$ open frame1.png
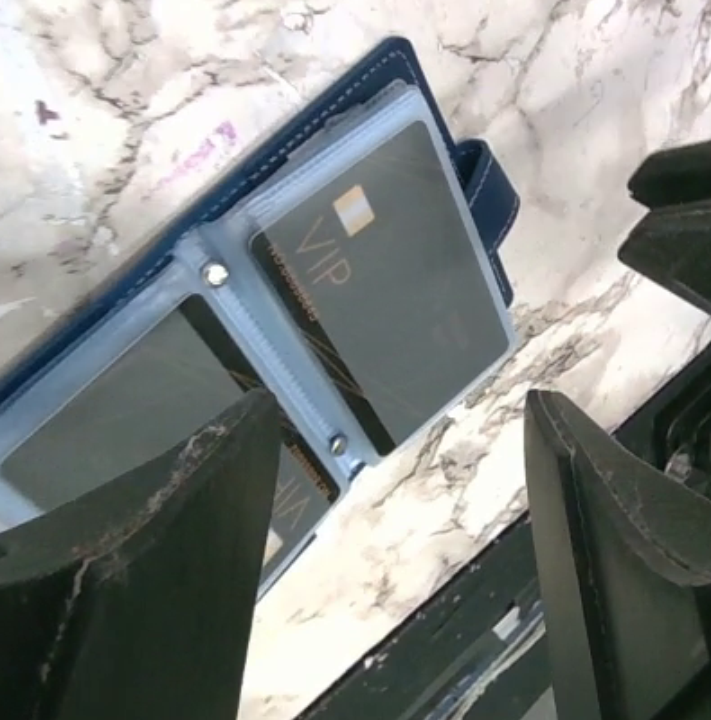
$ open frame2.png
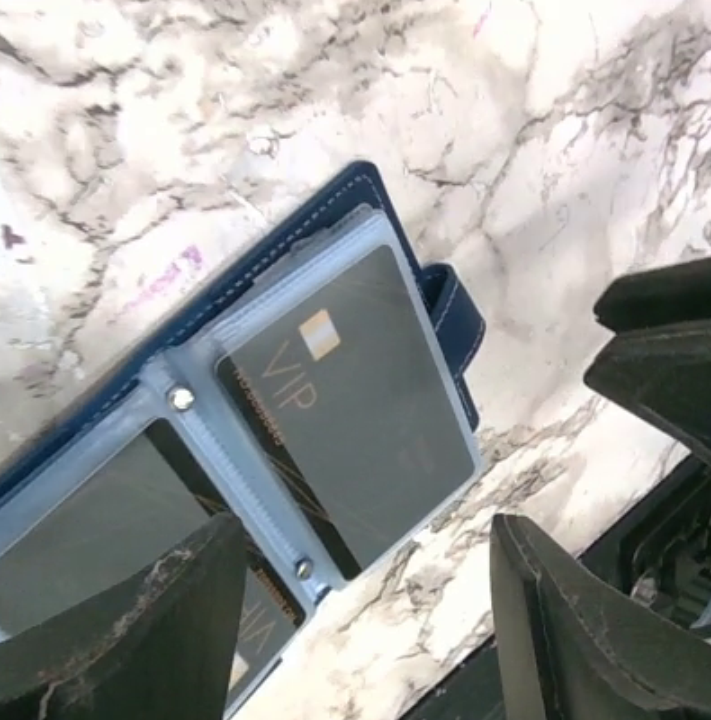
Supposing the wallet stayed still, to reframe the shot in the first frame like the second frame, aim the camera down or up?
up
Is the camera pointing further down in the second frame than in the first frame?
no
